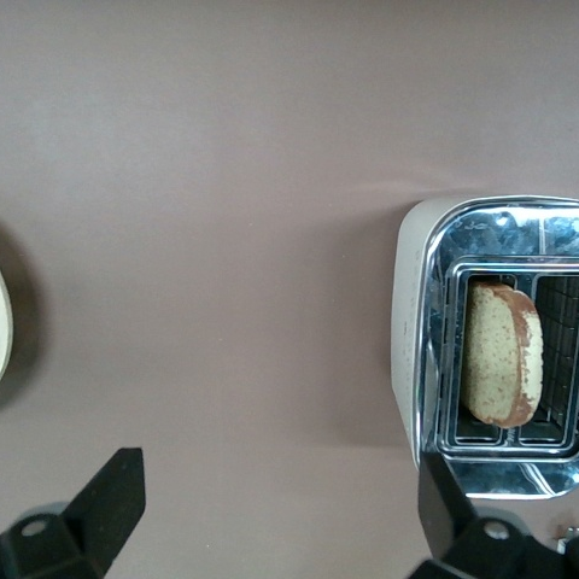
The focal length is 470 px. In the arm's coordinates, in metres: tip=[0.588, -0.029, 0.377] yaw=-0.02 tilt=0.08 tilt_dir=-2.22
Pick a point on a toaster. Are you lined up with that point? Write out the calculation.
Toaster: at (553, 247)
Going straight down, the gripper lands at: (319, 283)
Gap right in the picture: about 0.179 m
Gap up in the picture: about 0.056 m
Picture right, in the arm's axes = (cos(yaw), sin(yaw)) = (cos(-0.02), sin(-0.02)) = (1.000, -0.020)
Picture up, in the arm's axes = (-sin(yaw), cos(yaw)) = (0.020, 1.000)
Move = gap right * picture right + gap up * picture up = 0.179 * (1.000, -0.020) + 0.056 * (0.020, 1.000) = (0.180, 0.052) m
New position = tip + move = (0.588, -0.029) + (0.180, 0.052) = (0.768, 0.023) m
Length of the move = sqrt(0.180^2 + 0.052^2) = 0.187 m
Lined up (within 0.02 m)? 0.187 >= 0.02, so no
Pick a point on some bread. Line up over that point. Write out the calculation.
Bread: at (502, 338)
Going straight down, the gripper lands at: (319, 283)
Gap right in the picture: about 0.138 m
Gap up in the picture: about -0.008 m
Picture right, in the arm's axes = (cos(yaw), sin(yaw)) = (cos(-0.02), sin(-0.02)) = (1.000, -0.020)
Picture up, in the arm's axes = (-sin(yaw), cos(yaw)) = (0.020, 1.000)
Move = gap right * picture right + gap up * picture up = 0.138 * (1.000, -0.020) + (-0.008) * (0.020, 1.000) = (0.138, -0.011) m
New position = tip + move = (0.588, -0.029) + (0.138, -0.011) = (0.726, -0.040) m
Length of the move = sqrt(0.138^2 + (-0.011)^2) = 0.138 m
Lined up before the move (within 0.02 m)? 0.138 >= 0.02, so no
